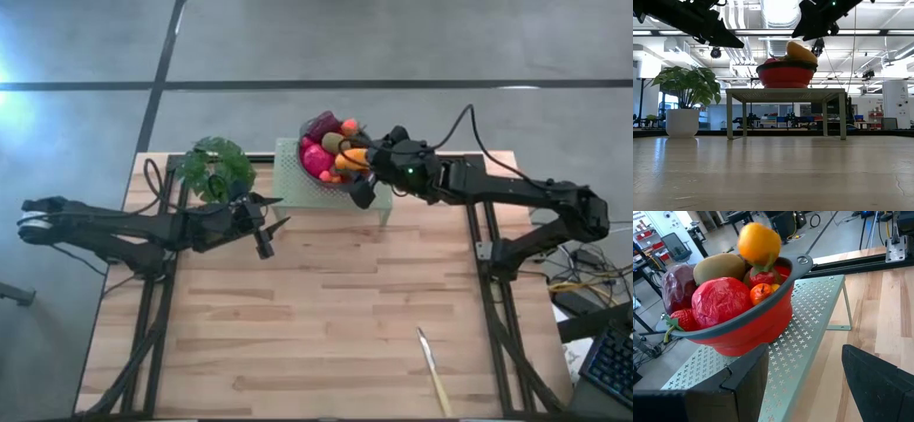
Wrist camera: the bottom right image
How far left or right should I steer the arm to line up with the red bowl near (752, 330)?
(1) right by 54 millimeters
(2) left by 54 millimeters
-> 2
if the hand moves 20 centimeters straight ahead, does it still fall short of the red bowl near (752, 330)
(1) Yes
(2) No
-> 2
